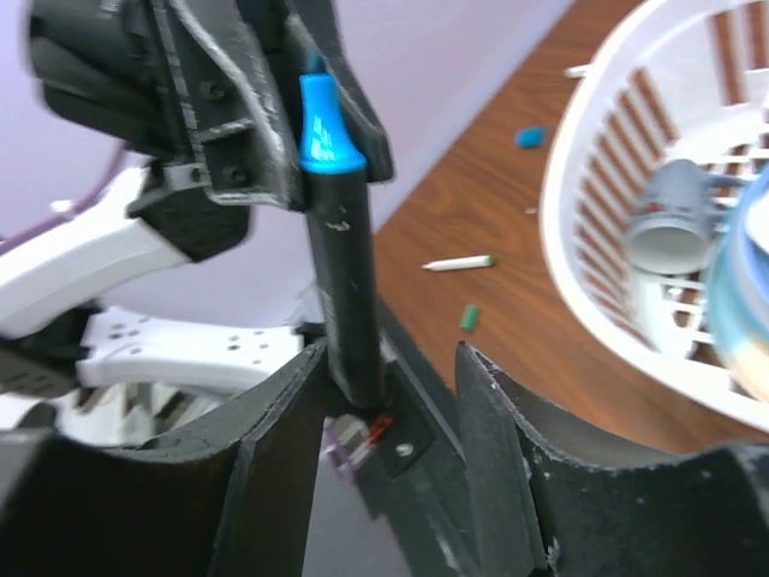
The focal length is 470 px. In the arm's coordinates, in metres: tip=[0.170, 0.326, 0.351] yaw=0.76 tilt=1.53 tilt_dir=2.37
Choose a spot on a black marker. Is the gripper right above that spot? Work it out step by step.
Black marker: pixel (343, 283)
Where the gripper would land: (389, 352)
Offset right in the image ≈ 0.010 m (as if seen from straight overhead; perspective puts the point's pixel left of the landing spot)
Offset up in the image ≈ 0.004 m
Image right, in the arm's axes = (cos(yaw), sin(yaw)) = (cos(0.76), sin(0.76)) = (0.725, 0.689)
Image up, in the arm's axes = (-sin(yaw), cos(yaw)) = (-0.689, 0.725)
Move = offset right · image right + offset up · image up = 0.010 · (0.725, 0.689) + 0.004 · (-0.689, 0.725) = (0.004, 0.010) m
Goal = tip + move = (0.170, 0.326) + (0.004, 0.010) = (0.174, 0.336) m
Length of the move = √(0.004² + 0.010²) = 0.011 m
Lined up (within 0.02 m)? 0.011 < 0.02, so yes
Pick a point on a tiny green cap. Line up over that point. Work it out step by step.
Tiny green cap: pixel (468, 317)
Where the gripper would land: (389, 352)
Offset right in the image ≈ -0.148 m (as if seen from straight overhead; perspective puts the point's pixel right of the landing spot)
Offset up in the image ≈ 0.239 m
Image right, in the arm's axes = (cos(yaw), sin(yaw)) = (cos(0.76), sin(0.76)) = (0.725, 0.689)
Image up, in the arm's axes = (-sin(yaw), cos(yaw)) = (-0.689, 0.725)
Move = offset right · image right + offset up · image up = -0.148 · (0.725, 0.689) + 0.239 · (-0.689, 0.725) = (-0.272, 0.071) m
Goal = tip + move = (0.170, 0.326) + (-0.272, 0.071) = (-0.102, 0.397) m
Length of the move = √((-0.272)² + 0.071²) = 0.281 m
Lined up to begin with (within 0.02 m)? 0.281 ≥ 0.02, so no
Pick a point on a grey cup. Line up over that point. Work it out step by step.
Grey cup: pixel (672, 228)
Where the gripper would land: (389, 352)
Offset right in the image ≈ 0.082 m
Offset up in the image ≈ 0.195 m
Image right, in the arm's axes = (cos(yaw), sin(yaw)) = (cos(0.76), sin(0.76)) = (0.725, 0.689)
Image up, in the arm's axes = (-sin(yaw), cos(yaw)) = (-0.689, 0.725)
Move = offset right · image right + offset up · image up = 0.082 · (0.725, 0.689) + 0.195 · (-0.689, 0.725) = (-0.075, 0.198) m
Goal = tip + move = (0.170, 0.326) + (-0.075, 0.198) = (0.095, 0.524) m
Length of the move = √((-0.075)² + 0.198²) = 0.212 m
Lined up to begin with (within 0.02 m)? 0.212 ≥ 0.02, so no
